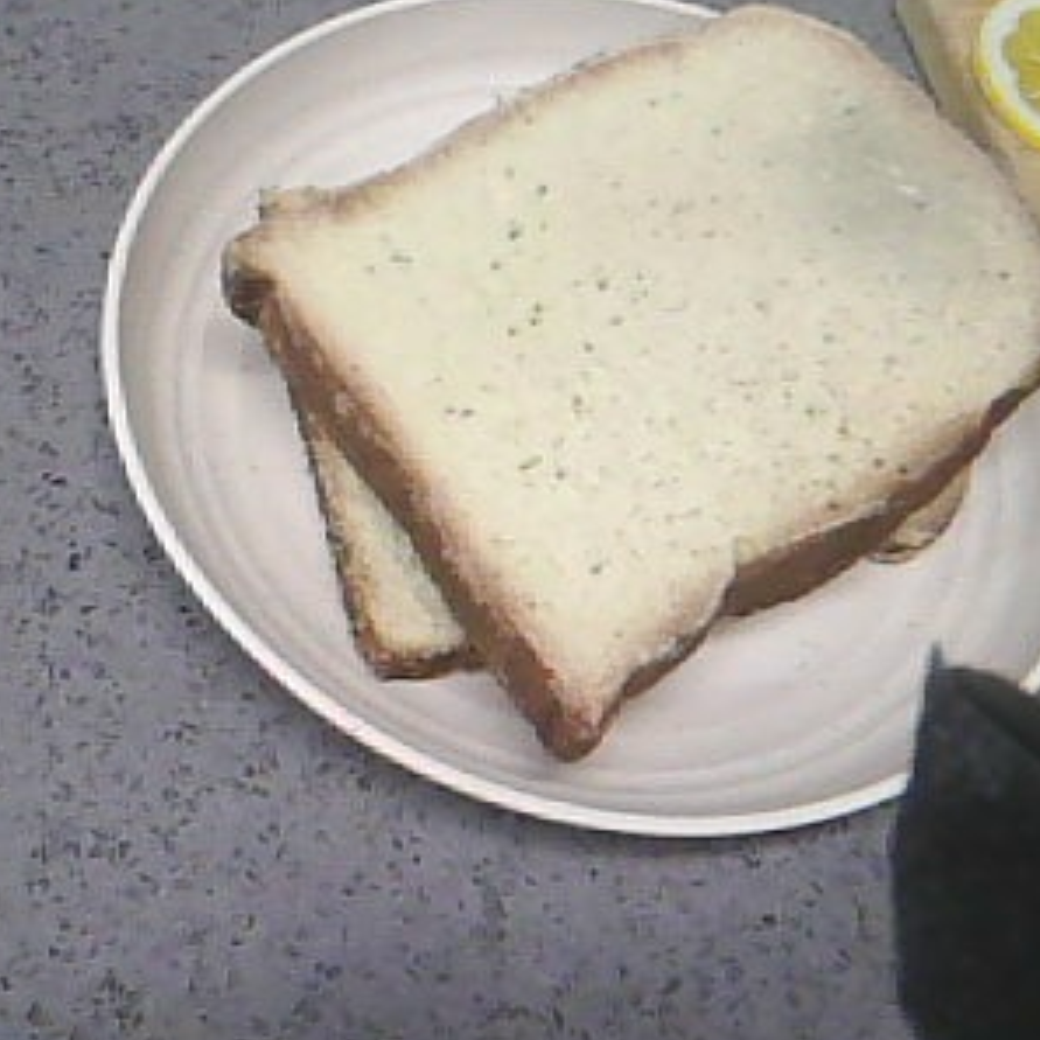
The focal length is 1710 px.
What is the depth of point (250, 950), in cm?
28.8
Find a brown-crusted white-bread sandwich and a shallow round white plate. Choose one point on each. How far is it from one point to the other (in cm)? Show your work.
Brown-crusted white-bread sandwich: pixel (653, 344), depth ≈ 30.5 cm
Shallow round white plate: pixel (786, 726), depth ≈ 31.7 cm
Difference in the image plane ≈ 7.5 cm
Depth difference = 31.7 − 30.5 = 1.2 cm
Straight-line distance = √(difference in the image plane² + depth difference²) = √(7.5² + 1.2²) = 7.6 cm
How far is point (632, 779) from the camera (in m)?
0.304
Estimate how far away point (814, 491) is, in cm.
29.4
